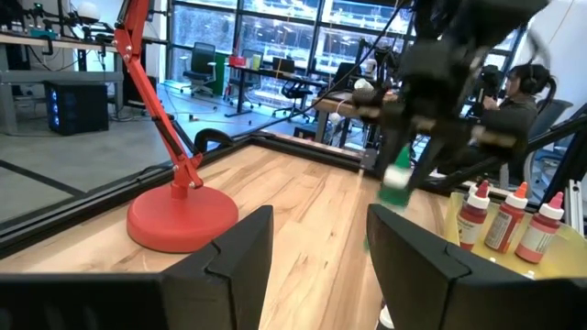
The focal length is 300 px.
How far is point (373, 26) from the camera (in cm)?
376.6
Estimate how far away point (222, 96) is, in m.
4.617
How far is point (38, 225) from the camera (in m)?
0.340
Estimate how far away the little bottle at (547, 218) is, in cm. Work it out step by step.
True size ≈ 12.4 cm
Opposite edges: (525, 260), (562, 192)
Size in the image = sqrt((562 - 525)^2 + (260 - 192)^2) = 77 px
Depth = focal length * true size / size in the image = 300 * 12.4 / 77 = 48.3 cm
